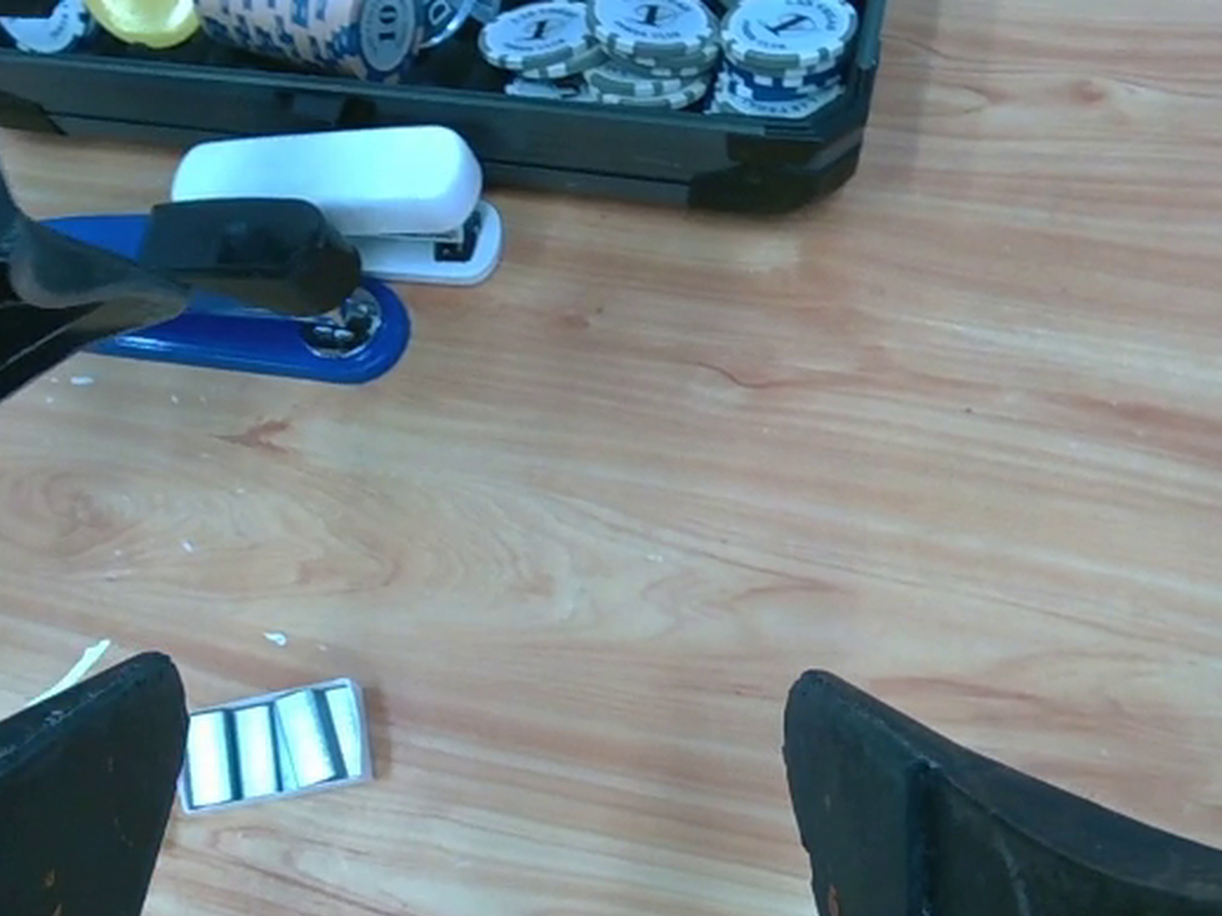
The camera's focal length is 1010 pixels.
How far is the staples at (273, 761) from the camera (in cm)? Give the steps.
True size ≈ 2.9 cm
Edge pixels: (261, 699), (280, 796)
Apparent size = √((280 - 261)² + (796 - 699)²) = 99 px
Distance from the camera = focal length · true size / apparent size = 1010 · 2.9 / 99 = 29.6 cm
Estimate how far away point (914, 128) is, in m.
0.331
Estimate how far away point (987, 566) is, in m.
0.290
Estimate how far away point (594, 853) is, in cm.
28.5
